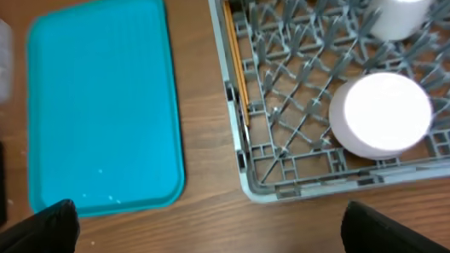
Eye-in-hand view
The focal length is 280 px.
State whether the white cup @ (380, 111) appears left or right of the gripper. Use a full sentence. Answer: To reach the white cup @ (380, 111), the hand has to go right.
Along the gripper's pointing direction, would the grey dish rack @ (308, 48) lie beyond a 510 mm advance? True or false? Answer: false
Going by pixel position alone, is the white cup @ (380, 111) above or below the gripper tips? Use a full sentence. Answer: In the image, the white cup @ (380, 111) is above the gripper tips.
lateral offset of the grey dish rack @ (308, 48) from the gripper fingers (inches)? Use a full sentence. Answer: To line the gripper up with the grey dish rack @ (308, 48), it needs to move 6.3 in right.
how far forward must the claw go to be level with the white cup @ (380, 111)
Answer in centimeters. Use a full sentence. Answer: Moving straight along its axis, the tool tip reaches the level of the white cup @ (380, 111) after 23.7 cm.
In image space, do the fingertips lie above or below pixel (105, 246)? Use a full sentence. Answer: In the camera image, the fingertips are above pixel (105, 246).
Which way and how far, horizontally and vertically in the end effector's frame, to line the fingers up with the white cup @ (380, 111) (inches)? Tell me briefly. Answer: You'd move 8.2 in right and 2.6 in down.
